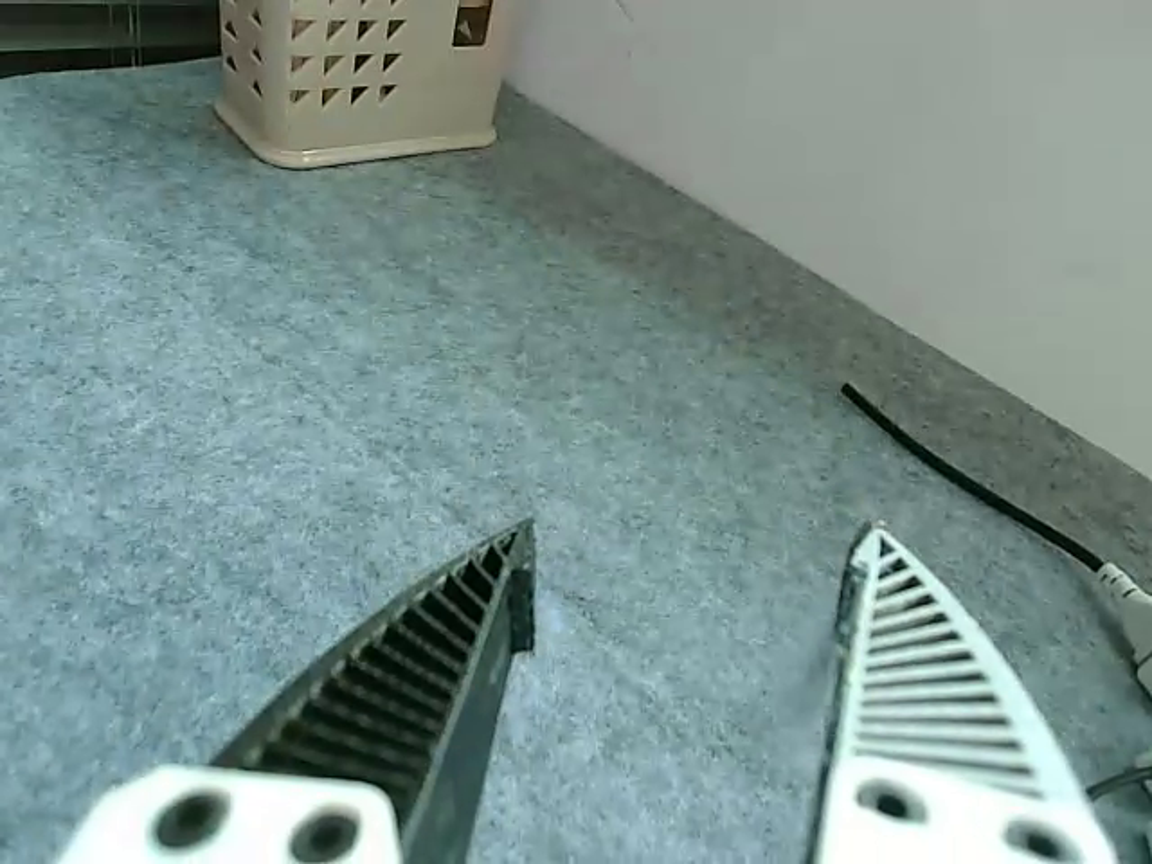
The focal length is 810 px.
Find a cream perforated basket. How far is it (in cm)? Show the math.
Location: (362, 74)
Opposite edges: (222, 84), (501, 84)
Size in the image = 501 - 222 = 279 px
True size ≈ 13.6 cm
Distance from the camera = focal length × true size / size in the image = 810 × 13.6 / 279 = 39.5 cm
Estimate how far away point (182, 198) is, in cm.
34.0
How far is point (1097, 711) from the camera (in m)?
0.280
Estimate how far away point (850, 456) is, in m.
0.345
